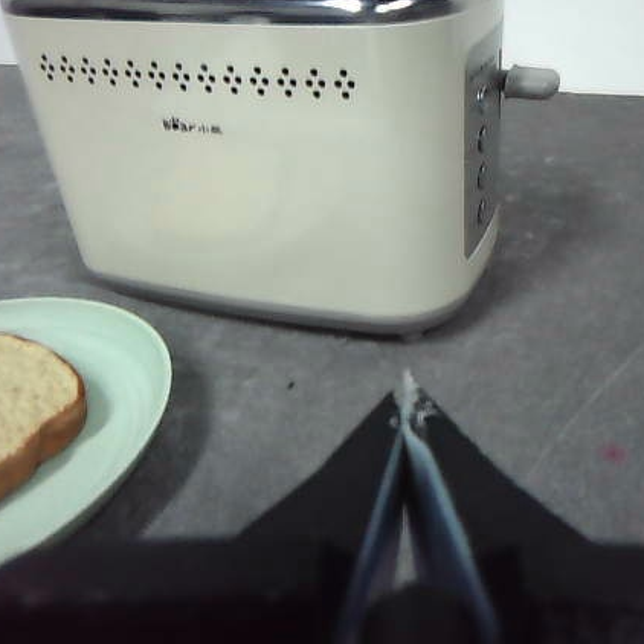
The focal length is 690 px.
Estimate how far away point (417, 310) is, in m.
0.355
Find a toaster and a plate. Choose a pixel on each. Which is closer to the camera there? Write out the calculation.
Toaster: at (270, 139), depth ≈ 31.8 cm
Plate: at (118, 354), depth ≈ 35.9 cm
Depths: 31.8 < 35.9
Closer: toaster
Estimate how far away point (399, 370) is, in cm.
35.5
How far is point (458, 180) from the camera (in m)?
0.335
